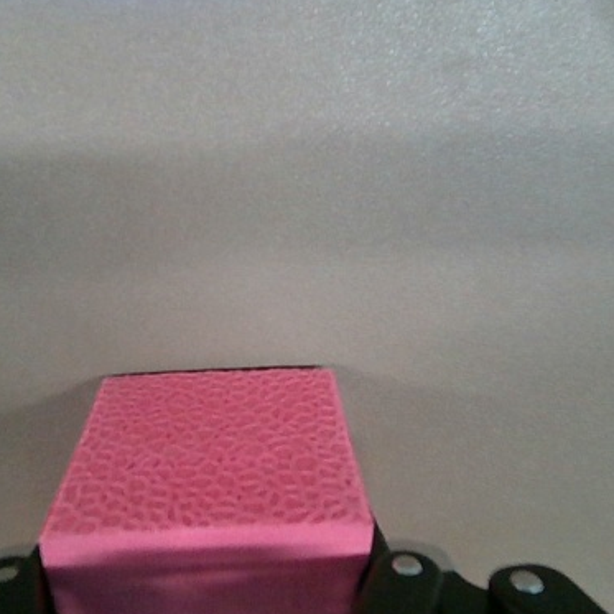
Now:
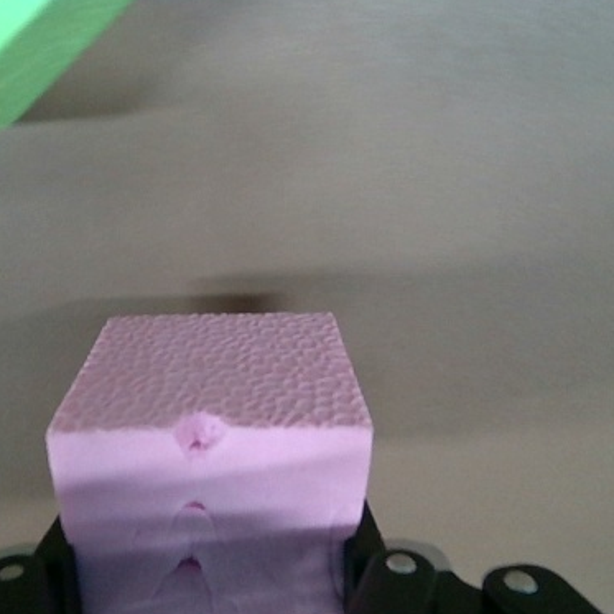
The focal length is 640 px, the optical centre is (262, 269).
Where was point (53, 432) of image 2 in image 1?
moved
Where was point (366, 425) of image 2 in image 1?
moved
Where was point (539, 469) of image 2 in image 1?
out of view
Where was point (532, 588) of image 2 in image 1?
on the gripper
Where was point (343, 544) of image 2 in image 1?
on the gripper
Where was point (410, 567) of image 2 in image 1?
on the gripper
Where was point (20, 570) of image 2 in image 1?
on the gripper
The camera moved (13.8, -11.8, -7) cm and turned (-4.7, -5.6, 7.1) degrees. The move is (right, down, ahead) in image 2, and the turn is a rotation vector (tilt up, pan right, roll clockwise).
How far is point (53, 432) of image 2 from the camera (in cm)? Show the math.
Match in image 1: it moved, so can't triangulate
Depth by eye ≈ 11.4 cm
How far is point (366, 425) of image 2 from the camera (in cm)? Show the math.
Match in image 1: it moved, so can't triangulate
Depth by eye ≈ 11.6 cm
